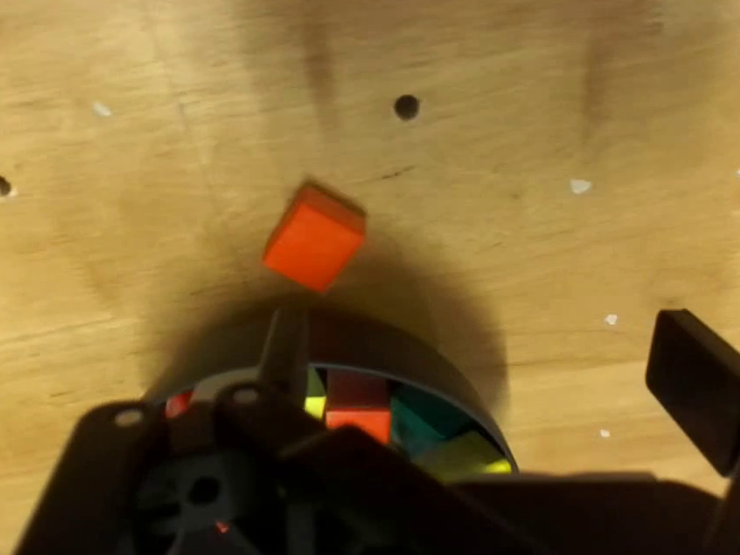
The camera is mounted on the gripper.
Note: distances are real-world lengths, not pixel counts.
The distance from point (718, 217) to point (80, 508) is 25.7 centimetres.
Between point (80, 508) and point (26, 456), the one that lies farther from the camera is point (26, 456).
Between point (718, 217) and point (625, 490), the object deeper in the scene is point (718, 217).
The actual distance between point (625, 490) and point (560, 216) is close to 17.9 centimetres.
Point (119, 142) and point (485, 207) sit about 14.2 centimetres from each other.
